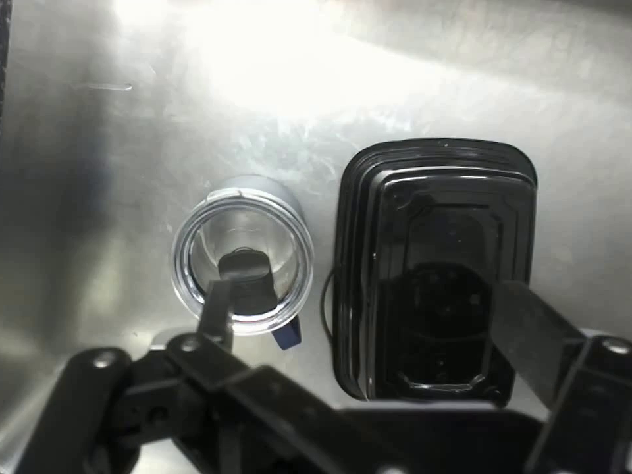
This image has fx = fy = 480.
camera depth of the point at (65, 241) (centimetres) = 36.1
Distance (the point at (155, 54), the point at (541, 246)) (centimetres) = 33.9
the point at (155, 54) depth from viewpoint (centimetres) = 35.7
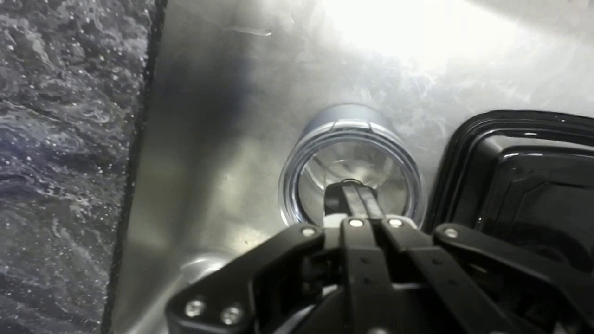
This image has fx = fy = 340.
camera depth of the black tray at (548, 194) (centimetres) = 25.0
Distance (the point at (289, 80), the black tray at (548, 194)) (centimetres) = 22.1
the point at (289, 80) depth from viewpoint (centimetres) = 30.2
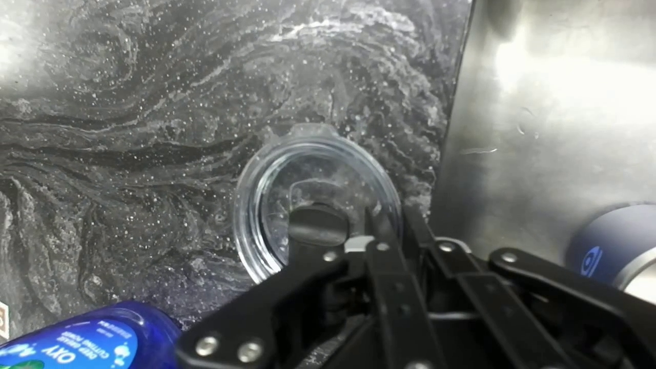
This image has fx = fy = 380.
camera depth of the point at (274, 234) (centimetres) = 21.9
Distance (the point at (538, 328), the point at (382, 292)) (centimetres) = 3.5
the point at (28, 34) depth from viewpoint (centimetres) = 27.5
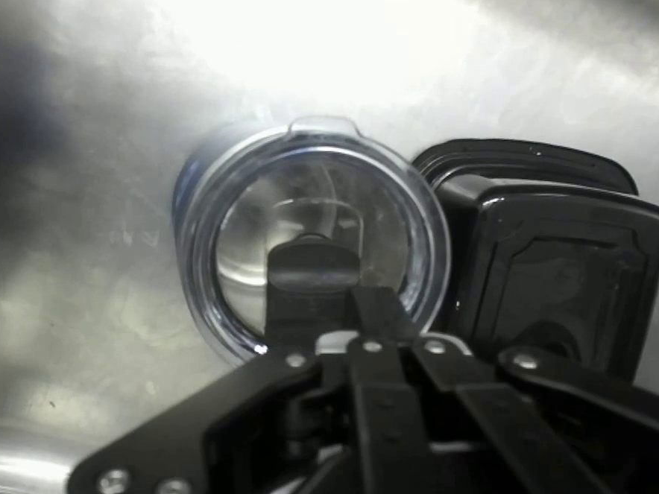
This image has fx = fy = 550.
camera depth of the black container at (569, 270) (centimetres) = 29.0
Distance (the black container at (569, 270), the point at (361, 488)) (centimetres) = 24.4
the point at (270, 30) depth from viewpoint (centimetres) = 26.7
